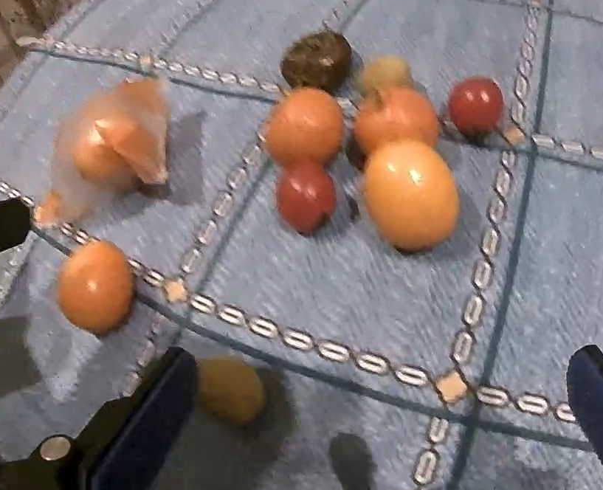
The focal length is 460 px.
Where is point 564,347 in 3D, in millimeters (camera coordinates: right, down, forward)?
(100, 42, 152)

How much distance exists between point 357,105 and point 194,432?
0.183 meters

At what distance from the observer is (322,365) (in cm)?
17.5

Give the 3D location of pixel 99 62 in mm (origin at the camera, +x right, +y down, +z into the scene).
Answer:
(-164, -138, 311)

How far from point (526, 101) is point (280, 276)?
0.516ft

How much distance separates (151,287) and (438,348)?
5.27 inches

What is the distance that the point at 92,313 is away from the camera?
0.614 ft

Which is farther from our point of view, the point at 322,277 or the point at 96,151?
the point at 96,151

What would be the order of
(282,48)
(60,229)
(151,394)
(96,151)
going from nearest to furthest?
(151,394)
(96,151)
(60,229)
(282,48)

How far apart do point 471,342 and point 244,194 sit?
12.8 centimetres

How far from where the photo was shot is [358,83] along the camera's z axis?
247 mm

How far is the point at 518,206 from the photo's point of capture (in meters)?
0.187

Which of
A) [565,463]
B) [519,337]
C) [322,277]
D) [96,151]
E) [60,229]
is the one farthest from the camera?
[60,229]

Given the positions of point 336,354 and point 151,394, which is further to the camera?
point 336,354

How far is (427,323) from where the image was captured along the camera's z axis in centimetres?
17.3

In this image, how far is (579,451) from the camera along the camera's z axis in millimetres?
132

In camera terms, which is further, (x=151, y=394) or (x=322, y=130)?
(x=322, y=130)

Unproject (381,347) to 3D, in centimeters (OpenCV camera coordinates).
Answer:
(3.1, 4.0, 17.3)

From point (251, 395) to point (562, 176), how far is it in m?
0.169

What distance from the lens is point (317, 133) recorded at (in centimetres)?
20.0

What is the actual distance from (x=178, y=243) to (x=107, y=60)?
0.629 ft

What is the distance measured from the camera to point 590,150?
189 mm

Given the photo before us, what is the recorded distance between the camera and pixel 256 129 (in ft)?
0.809
